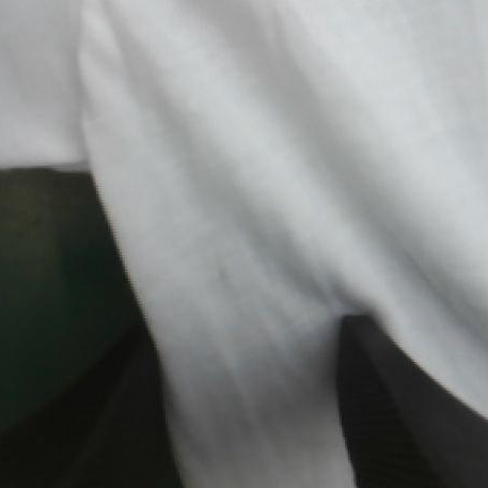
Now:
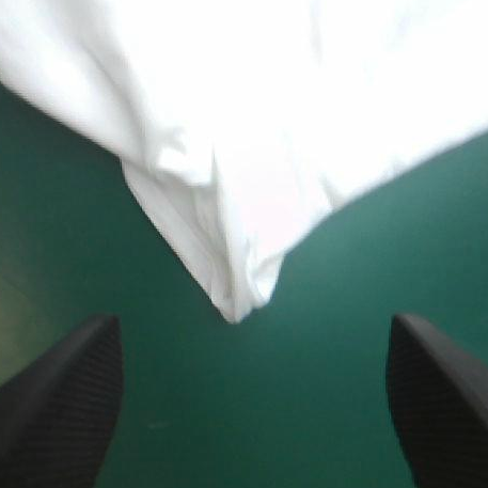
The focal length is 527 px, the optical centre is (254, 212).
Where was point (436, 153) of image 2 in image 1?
out of view
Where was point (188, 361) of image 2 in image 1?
out of view
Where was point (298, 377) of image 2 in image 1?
out of view
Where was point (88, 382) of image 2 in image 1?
on the gripper
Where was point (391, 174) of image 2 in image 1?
out of view
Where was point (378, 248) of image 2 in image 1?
out of view
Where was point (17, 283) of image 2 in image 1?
out of view
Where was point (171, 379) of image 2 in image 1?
out of view
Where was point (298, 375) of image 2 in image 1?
out of view
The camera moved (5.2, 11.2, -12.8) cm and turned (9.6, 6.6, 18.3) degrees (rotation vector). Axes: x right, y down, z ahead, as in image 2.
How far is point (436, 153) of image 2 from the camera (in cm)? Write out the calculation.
Same point in image 1: out of view, so can't triangulate
Depth by eye ~ 25.1 cm
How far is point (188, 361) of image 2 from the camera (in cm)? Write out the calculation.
Same point in image 1: out of view, so can't triangulate
Depth by eye ~ 25.2 cm
